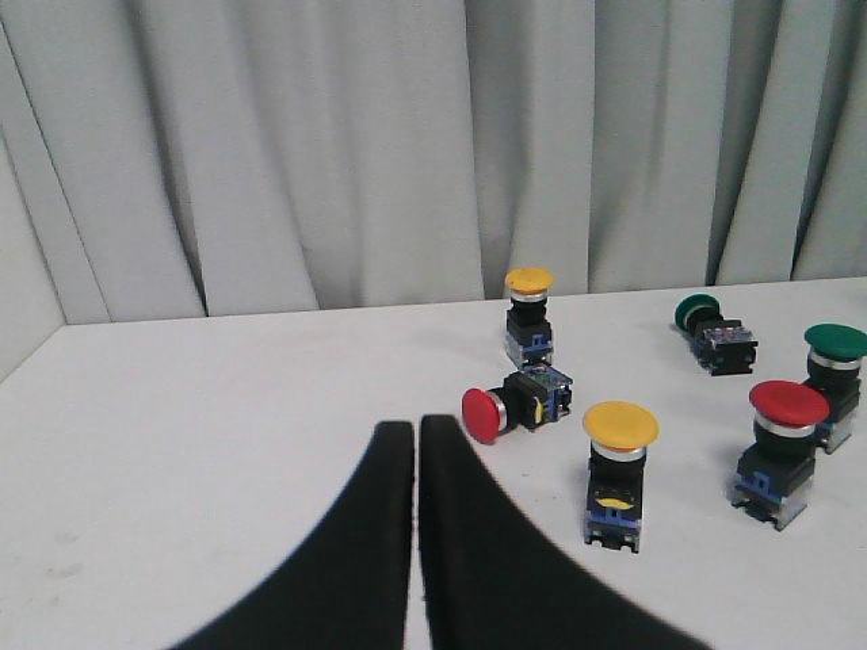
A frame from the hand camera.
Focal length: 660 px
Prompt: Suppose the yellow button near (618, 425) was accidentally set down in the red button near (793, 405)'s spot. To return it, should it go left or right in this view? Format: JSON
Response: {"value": "left"}

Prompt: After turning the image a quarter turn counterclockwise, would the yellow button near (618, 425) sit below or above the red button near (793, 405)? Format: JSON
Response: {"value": "below"}

